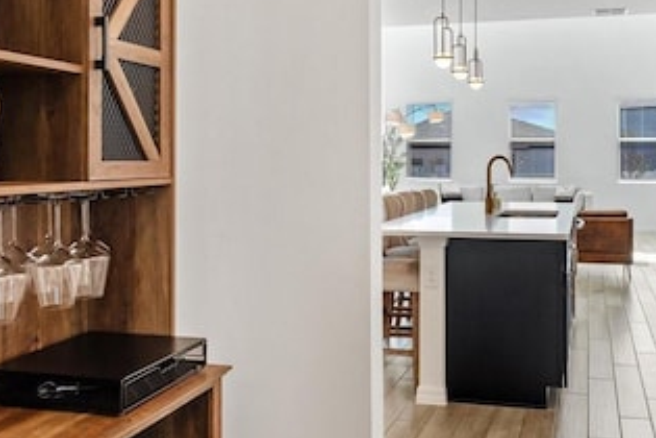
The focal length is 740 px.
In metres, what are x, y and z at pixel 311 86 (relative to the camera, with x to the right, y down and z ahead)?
(-0.04, -0.38, 2.12)

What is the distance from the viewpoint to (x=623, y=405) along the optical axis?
142 inches

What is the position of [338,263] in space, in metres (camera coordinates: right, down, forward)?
(0.04, 0.13, 2.14)

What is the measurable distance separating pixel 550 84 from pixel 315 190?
9491 millimetres

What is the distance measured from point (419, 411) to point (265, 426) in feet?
5.16

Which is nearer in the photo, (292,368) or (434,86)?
(292,368)

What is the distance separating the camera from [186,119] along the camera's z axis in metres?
2.28

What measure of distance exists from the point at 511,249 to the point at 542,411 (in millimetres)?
805

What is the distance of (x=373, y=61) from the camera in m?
2.09

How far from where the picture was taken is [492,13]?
8274 mm

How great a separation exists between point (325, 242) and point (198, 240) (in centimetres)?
41

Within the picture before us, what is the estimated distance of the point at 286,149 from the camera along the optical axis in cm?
217

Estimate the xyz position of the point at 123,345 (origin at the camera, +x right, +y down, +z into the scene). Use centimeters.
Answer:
(-47, 29, 184)

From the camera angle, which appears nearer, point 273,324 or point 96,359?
point 96,359

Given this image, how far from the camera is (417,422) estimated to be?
3.52 metres

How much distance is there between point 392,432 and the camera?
11.1 ft

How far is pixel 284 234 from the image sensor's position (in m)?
2.19

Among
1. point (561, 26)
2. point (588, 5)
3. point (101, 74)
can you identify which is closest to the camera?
point (101, 74)

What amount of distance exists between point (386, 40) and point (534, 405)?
8763 millimetres

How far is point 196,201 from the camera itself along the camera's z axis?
2290 mm

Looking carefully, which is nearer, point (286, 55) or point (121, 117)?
point (121, 117)

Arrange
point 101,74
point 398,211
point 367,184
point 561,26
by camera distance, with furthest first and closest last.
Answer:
1. point 561,26
2. point 398,211
3. point 367,184
4. point 101,74

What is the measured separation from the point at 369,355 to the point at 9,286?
0.99 metres
